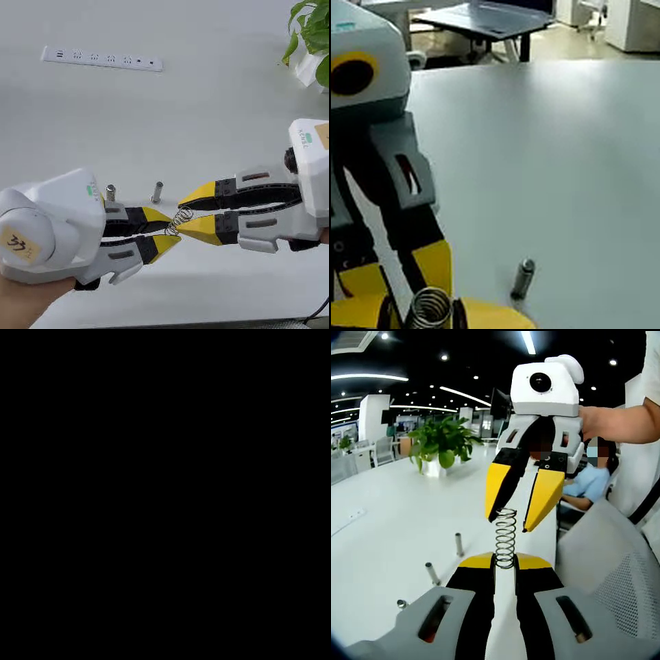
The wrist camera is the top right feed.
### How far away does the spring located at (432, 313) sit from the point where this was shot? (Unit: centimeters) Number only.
13

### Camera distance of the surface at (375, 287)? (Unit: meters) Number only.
0.14

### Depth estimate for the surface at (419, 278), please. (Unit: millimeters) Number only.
154

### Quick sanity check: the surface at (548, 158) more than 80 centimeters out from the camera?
no

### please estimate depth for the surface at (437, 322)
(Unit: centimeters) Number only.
12

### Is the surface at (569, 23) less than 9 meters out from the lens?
yes

